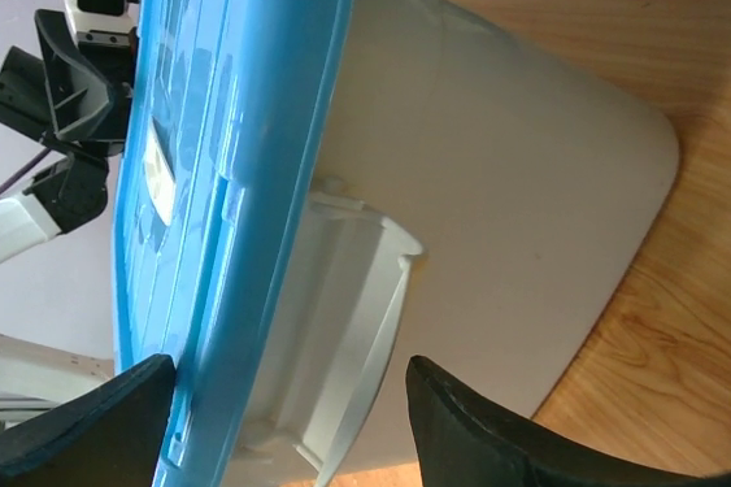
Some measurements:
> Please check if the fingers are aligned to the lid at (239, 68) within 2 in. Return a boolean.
false
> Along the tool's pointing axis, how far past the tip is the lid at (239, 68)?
0.7 in
